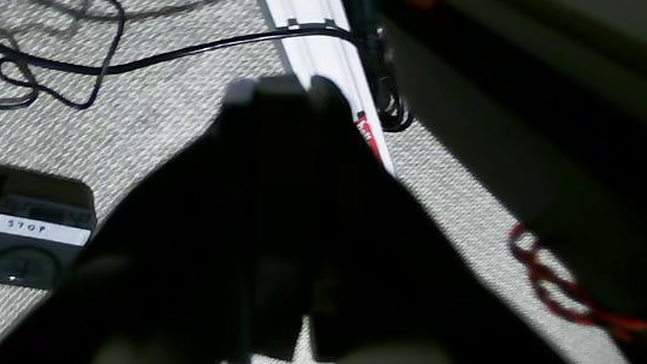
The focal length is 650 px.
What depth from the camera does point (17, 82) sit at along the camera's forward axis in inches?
23.33

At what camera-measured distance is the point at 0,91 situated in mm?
594

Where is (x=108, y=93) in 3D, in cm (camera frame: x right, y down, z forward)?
(-21.4, -8.9, 63.2)

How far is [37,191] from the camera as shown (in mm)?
645

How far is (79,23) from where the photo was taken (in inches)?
23.00

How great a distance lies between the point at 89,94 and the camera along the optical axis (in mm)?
626

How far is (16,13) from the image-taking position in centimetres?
56.0

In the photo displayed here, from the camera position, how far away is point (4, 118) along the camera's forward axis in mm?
609

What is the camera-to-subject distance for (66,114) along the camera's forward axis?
63.0 cm

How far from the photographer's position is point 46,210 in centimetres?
64.5
